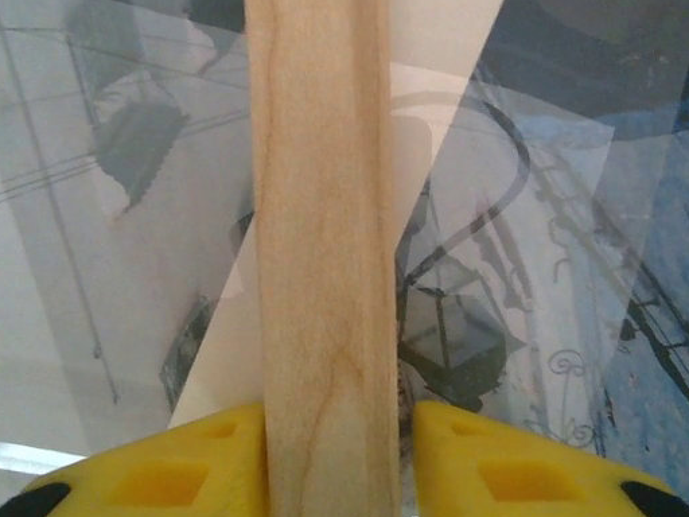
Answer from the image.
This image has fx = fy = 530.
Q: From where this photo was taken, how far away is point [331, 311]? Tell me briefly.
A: Point [331, 311] sits about 7.7 centimeters away.
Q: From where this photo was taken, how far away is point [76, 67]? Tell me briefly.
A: Point [76, 67] sits about 8.9 centimeters away.
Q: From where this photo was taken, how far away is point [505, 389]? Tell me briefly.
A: Point [505, 389] sits about 9.9 centimeters away.
